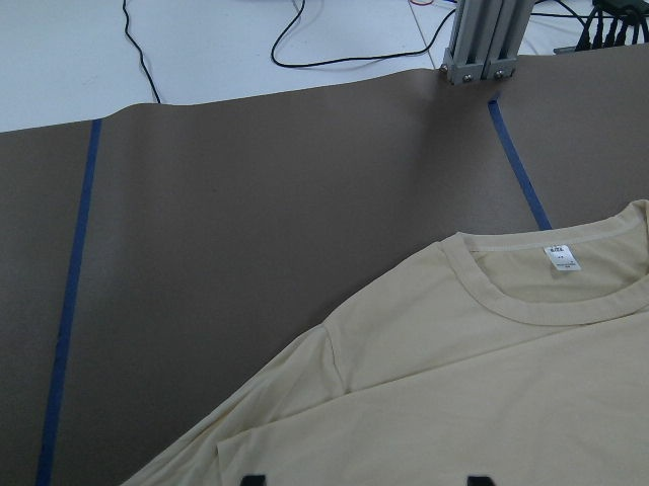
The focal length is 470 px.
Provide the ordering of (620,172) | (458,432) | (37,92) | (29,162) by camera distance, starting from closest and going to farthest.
1. (458,432)
2. (620,172)
3. (29,162)
4. (37,92)

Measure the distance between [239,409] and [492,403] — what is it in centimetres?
17.5

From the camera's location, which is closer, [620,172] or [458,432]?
[458,432]

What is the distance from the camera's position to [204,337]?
36.1 cm

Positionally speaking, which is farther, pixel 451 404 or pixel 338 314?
pixel 338 314

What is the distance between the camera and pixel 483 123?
0.456m

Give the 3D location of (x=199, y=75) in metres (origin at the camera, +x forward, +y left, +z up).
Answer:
(0.675, 0.182, 0.240)

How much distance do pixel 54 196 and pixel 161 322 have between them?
18.0cm

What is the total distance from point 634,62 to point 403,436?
0.452 metres

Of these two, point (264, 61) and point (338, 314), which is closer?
point (338, 314)

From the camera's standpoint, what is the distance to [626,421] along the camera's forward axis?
1.026ft

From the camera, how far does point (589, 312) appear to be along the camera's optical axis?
0.353m

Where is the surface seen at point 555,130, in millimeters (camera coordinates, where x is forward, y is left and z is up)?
(446, -219, 106)

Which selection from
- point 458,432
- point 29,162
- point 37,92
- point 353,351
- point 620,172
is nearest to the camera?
point 458,432

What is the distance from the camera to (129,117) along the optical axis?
1.600ft

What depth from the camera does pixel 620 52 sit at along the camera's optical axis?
497mm

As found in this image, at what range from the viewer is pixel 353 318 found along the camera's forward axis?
0.360m

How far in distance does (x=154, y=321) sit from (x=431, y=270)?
0.224 meters

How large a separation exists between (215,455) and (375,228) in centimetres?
21.3

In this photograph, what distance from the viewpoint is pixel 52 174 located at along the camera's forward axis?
1.495ft

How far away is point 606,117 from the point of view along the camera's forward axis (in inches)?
17.75

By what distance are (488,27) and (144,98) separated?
0.462 metres

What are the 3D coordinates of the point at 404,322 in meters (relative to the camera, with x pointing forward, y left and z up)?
(0.357, -0.060, -0.062)
